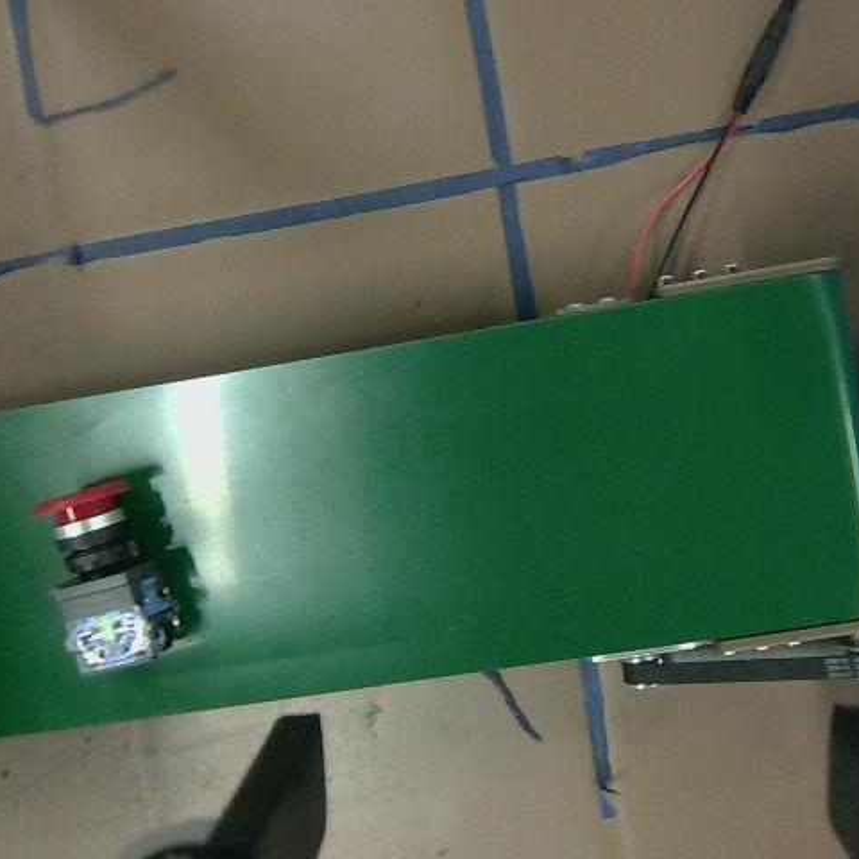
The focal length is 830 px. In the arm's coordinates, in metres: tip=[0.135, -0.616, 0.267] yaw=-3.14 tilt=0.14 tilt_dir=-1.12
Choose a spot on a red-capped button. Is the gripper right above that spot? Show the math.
Red-capped button: at (90, 501)
Where the gripper would land: (569, 570)
Error right in the picture ≈ -0.207 m
Error up in the picture ≈ 0.034 m
Picture right, in the arm's axes = (cos(yaw), sin(yaw)) = (cos(-3.14), sin(-3.14)) = (-1.000, -0.002)
Picture up, in the arm's axes = (-sin(yaw), cos(yaw)) = (0.002, -1.000)
Move = error right × picture right + error up × picture up = -0.207 × (-1.000, -0.002) + 0.034 × (0.002, -1.000) = (0.207, -0.034) m
Target = tip + move = (0.135, -0.616) + (0.207, -0.034) = (0.342, -0.650) m
Distance to move = √(0.207² + (-0.034)²) = 0.210 m
Lined up (within 0.02 m)? 0.210 ≥ 0.02, so no
